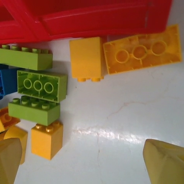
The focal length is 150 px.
how far do my fingers have to go to hit the red tray near (85, 21), each way
Give it in centimetres. Answer: The red tray near (85, 21) is 0.2 cm right, 6.9 cm up and 7.7 cm forward.
